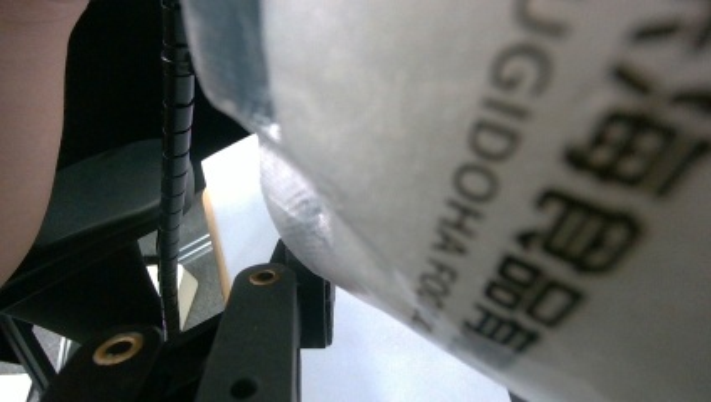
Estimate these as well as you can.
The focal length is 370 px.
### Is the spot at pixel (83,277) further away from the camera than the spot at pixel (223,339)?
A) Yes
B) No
A

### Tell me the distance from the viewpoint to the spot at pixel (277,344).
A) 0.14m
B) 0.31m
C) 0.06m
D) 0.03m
C

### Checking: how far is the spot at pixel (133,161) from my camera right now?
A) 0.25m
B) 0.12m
A

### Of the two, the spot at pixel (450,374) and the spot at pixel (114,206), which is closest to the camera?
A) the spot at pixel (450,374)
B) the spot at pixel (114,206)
A

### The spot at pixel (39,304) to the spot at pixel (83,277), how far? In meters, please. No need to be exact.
0.03m

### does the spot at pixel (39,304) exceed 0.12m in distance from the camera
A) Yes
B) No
A

